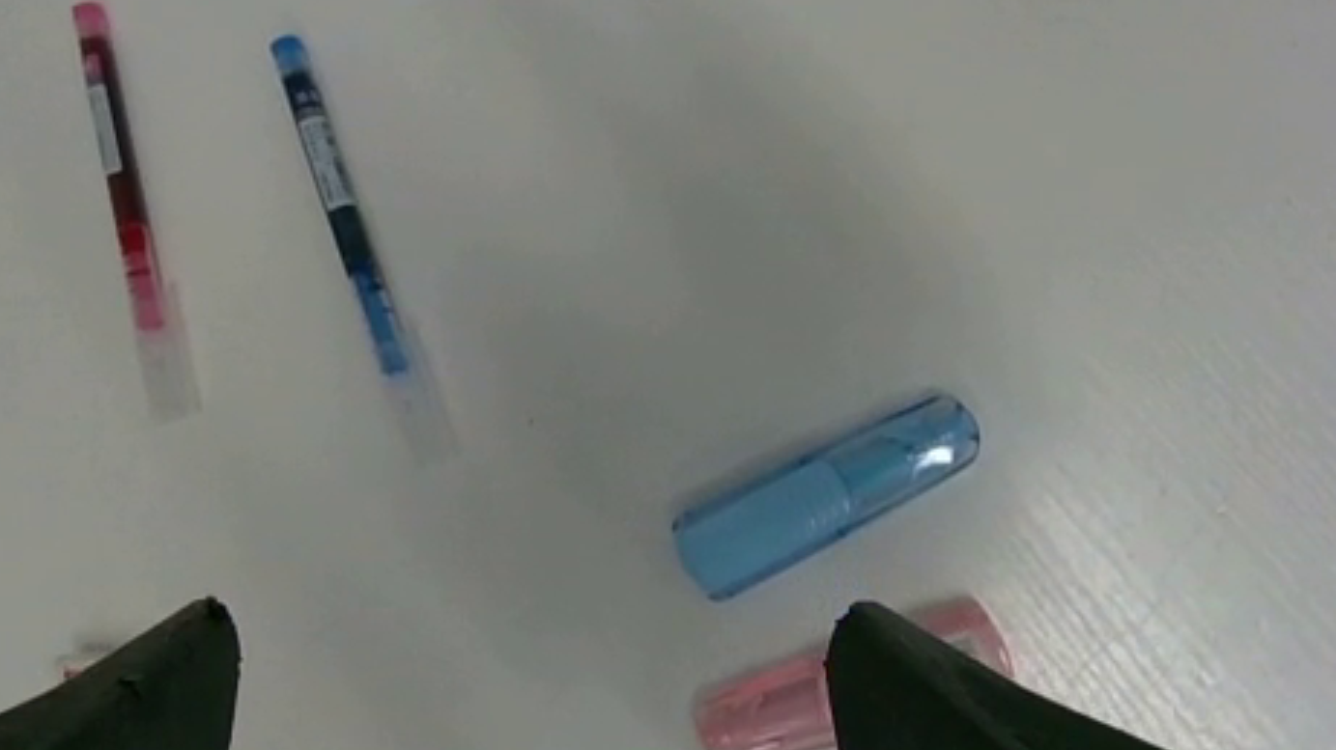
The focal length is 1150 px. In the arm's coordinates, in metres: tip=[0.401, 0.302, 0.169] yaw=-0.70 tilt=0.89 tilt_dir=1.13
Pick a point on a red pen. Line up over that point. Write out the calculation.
Red pen: pixel (149, 293)
Going straight down, the gripper lands at: (724, 536)
Offset right in the image ≈ -0.189 m
Offset up in the image ≈ 0.075 m
Image right, in the arm's axes = (cos(yaw), sin(yaw)) = (cos(-0.70), sin(-0.70)) = (0.765, -0.644)
Image up, in the arm's axes = (-sin(yaw), cos(yaw)) = (0.644, 0.765)
Move = offset right · image right + offset up · image up = -0.189 · (0.765, -0.644) + 0.075 · (0.644, 0.765) = (-0.096, 0.179) m
Target = tip + move = (0.401, 0.302) + (-0.096, 0.179) = (0.305, 0.481) m
Distance to move = √((-0.096)² + 0.179²) = 0.203 m
Lined up already (within 0.02 m)? 0.203 ≥ 0.02, so no
